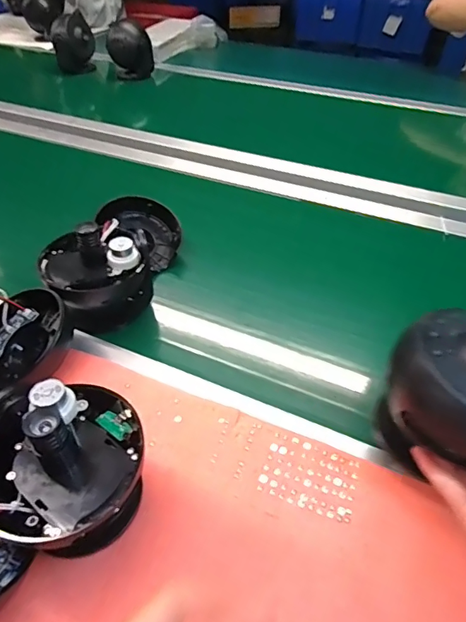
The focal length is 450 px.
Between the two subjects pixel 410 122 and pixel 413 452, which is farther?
pixel 410 122

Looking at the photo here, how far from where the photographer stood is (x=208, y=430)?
41.7cm

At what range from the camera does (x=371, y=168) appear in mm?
1473

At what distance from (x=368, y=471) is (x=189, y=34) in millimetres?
1414

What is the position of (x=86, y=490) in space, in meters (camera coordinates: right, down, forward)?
(-0.101, 0.123, 0.310)

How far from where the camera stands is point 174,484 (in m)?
0.377

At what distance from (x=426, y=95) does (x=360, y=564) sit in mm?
1464

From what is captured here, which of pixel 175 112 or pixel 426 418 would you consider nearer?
pixel 426 418

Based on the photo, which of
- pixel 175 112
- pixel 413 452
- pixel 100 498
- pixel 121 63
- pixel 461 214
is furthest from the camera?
pixel 175 112

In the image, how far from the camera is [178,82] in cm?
129.5

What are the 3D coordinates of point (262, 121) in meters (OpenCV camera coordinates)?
(0.094, -0.596, 1.427)

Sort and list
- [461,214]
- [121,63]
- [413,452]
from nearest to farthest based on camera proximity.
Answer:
[413,452] → [461,214] → [121,63]

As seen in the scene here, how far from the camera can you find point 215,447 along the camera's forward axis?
40.4 centimetres

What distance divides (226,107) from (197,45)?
22.8cm

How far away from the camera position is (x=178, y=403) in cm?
43.9

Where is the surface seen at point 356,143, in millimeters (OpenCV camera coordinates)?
(393, -534, 1444)

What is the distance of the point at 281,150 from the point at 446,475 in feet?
4.366

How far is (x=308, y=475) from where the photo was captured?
387mm

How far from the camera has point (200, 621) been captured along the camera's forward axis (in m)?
0.306

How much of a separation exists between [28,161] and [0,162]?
8.1 cm

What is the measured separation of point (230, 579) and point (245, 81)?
4.369 feet

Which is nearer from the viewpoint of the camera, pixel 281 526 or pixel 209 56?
pixel 281 526

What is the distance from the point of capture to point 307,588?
12.71 inches
